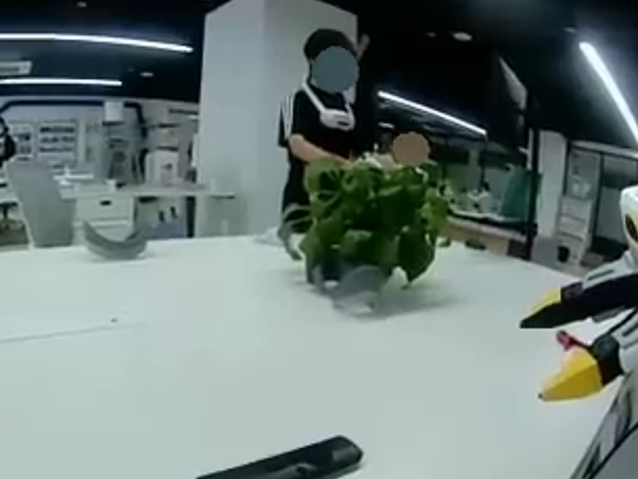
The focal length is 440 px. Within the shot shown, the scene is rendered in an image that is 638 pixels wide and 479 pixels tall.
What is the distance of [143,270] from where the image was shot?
89.3 centimetres

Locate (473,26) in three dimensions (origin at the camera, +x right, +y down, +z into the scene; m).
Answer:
(1.458, -1.856, 3.417)

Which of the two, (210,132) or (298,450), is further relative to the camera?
(210,132)

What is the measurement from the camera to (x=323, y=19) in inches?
128.54

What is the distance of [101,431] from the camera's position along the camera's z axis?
0.344 meters

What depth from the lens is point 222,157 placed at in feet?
11.539

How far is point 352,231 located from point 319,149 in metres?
0.892

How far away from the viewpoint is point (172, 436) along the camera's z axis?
1.189 feet

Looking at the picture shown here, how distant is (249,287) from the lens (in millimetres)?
859

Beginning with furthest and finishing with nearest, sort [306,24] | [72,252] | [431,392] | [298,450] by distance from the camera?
[306,24]
[72,252]
[431,392]
[298,450]

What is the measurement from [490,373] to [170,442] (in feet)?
1.489

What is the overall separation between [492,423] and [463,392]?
0.253 feet

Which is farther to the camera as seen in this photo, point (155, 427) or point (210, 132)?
point (210, 132)

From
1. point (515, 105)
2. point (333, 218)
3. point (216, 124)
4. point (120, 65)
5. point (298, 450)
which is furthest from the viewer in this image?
point (120, 65)

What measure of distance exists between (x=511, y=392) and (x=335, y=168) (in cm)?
58.0

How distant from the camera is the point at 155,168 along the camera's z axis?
3.551 m

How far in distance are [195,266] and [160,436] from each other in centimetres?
63.8

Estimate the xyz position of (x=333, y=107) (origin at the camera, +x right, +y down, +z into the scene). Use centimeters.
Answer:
(7.8, -53.6, 176.3)

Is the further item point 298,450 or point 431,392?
point 431,392

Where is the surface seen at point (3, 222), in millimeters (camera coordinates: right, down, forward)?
(-2618, -204, 3029)

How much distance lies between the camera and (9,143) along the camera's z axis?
4.117m

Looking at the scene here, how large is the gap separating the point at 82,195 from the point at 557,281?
102.34 inches

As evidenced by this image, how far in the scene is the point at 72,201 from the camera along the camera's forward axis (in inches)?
96.30
